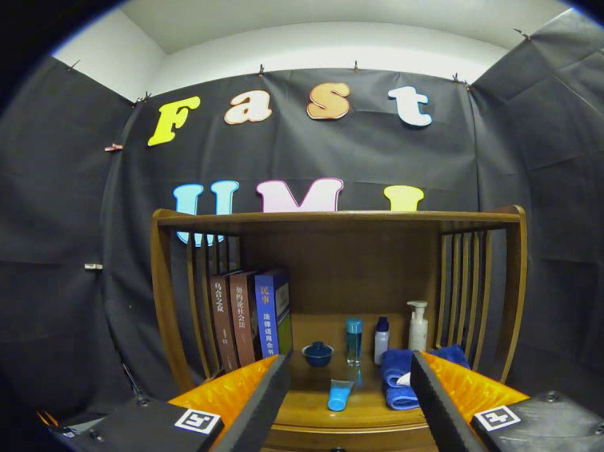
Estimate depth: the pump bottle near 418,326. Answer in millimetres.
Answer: Roughly 523mm
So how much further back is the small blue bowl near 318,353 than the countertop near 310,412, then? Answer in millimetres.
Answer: Roughly 188mm
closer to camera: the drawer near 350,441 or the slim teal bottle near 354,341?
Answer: The drawer
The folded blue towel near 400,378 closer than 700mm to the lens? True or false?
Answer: True
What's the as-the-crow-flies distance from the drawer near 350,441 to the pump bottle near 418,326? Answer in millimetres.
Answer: Roughly 350mm
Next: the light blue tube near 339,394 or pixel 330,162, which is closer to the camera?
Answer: The light blue tube near 339,394
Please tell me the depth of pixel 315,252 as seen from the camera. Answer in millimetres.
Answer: Roughly 683mm
